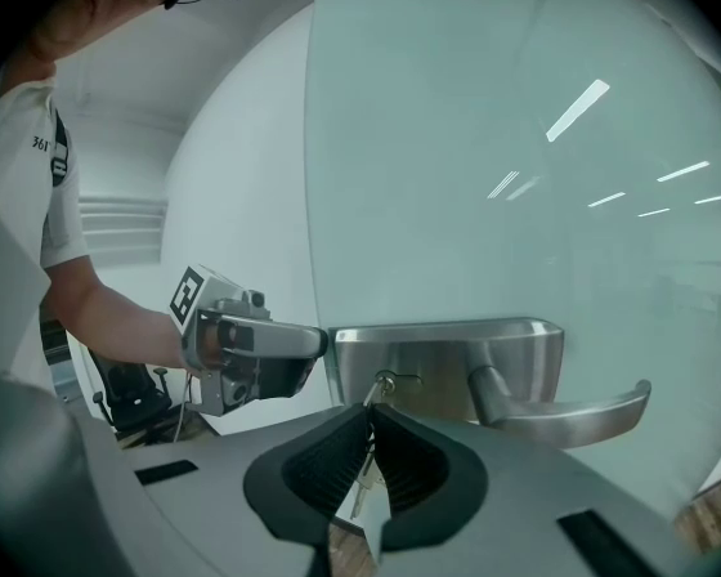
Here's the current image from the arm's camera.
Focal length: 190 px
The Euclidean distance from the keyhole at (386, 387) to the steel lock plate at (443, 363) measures 46 mm.
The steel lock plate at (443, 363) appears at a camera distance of 115 mm.
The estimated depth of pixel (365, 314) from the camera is 144 mm.
